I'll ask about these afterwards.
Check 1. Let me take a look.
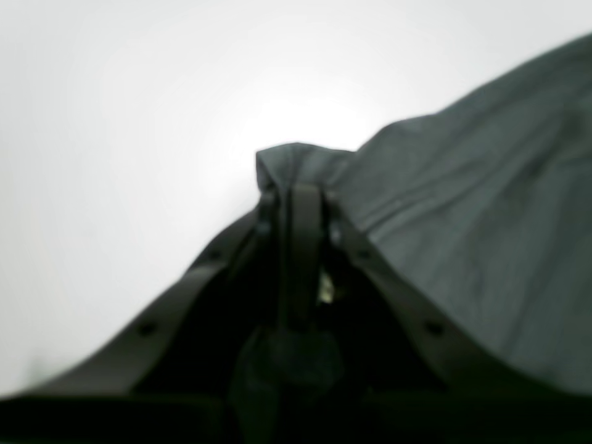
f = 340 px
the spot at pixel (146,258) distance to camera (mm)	137
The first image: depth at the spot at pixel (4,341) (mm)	143
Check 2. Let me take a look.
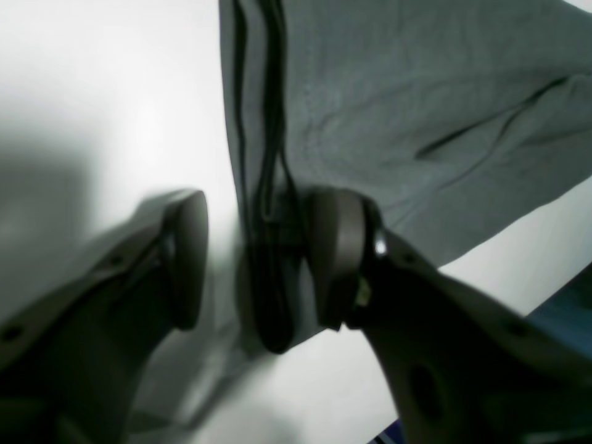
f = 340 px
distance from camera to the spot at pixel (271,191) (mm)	111
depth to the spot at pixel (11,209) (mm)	84
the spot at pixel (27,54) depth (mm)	78
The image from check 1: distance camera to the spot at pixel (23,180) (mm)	140
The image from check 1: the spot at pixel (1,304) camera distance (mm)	143
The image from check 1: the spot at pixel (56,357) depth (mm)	141
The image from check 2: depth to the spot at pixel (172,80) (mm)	97
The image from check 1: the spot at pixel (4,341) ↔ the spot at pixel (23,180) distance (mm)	70
